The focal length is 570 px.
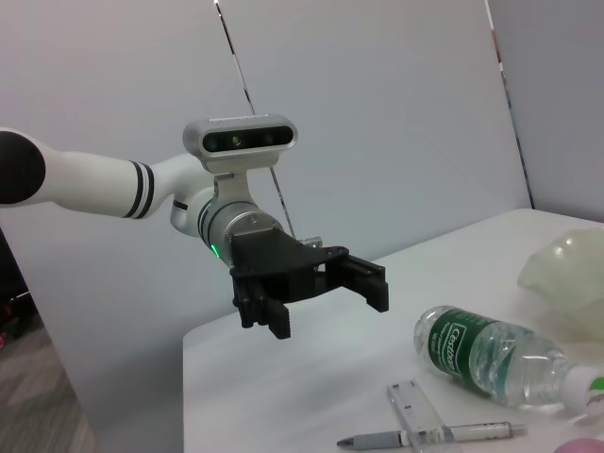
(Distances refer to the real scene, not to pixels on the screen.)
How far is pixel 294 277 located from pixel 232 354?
0.359 metres

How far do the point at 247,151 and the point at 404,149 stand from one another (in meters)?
0.510

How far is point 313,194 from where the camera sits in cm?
92.3

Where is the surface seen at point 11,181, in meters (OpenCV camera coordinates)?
(-0.241, -0.037, 0.469)

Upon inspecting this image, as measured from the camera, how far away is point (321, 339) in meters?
0.710

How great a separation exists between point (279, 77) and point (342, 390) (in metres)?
0.505

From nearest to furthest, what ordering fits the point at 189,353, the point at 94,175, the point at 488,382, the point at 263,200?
the point at 488,382
the point at 94,175
the point at 189,353
the point at 263,200

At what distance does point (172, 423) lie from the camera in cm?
93.5

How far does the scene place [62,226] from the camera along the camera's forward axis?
0.857 meters

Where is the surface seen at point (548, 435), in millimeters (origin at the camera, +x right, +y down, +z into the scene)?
(175, 152, 421)

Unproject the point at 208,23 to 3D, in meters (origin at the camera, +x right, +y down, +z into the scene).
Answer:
(-0.148, -0.302, 0.850)

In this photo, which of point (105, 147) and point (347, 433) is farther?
point (105, 147)

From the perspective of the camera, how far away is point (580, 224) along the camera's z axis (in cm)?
82.4

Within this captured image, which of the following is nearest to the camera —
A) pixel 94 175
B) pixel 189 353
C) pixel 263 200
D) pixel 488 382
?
pixel 488 382

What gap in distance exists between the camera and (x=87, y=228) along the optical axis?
86.4cm

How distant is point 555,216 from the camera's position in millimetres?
888

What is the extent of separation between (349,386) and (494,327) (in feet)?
0.555

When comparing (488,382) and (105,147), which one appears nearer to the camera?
(488,382)

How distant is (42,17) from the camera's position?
31.77 inches

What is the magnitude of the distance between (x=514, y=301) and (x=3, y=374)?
254.2 centimetres

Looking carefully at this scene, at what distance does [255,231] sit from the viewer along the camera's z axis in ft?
1.616

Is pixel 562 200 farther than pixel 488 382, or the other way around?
pixel 562 200

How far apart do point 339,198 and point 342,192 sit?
0.012 metres
